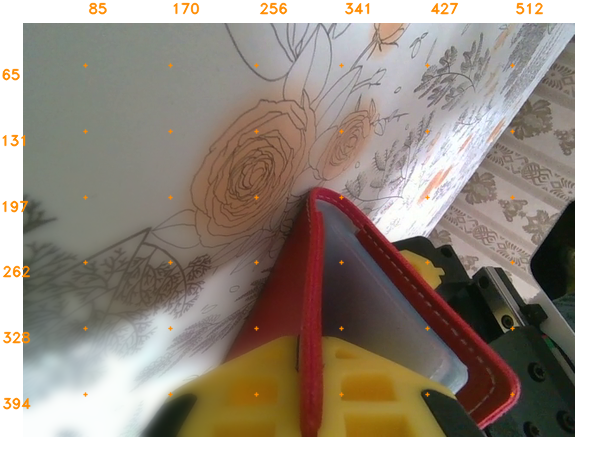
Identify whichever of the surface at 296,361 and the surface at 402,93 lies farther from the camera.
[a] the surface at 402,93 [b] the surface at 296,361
[a] the surface at 402,93

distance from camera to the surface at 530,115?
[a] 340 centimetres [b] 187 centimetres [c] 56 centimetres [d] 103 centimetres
[c] 56 centimetres

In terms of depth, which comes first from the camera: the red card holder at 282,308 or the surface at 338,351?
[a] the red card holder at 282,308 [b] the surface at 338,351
[b] the surface at 338,351

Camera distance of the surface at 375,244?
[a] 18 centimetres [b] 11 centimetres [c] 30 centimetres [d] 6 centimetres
[b] 11 centimetres

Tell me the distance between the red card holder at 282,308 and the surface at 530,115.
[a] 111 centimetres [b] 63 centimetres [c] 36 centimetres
[b] 63 centimetres

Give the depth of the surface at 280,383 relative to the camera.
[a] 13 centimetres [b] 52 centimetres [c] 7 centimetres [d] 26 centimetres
[c] 7 centimetres

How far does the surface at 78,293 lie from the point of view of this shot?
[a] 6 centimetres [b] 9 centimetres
[a] 6 centimetres

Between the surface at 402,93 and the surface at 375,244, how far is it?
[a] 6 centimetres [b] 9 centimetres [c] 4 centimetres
[a] 6 centimetres

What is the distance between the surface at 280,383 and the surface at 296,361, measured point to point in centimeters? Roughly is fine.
1 centimetre

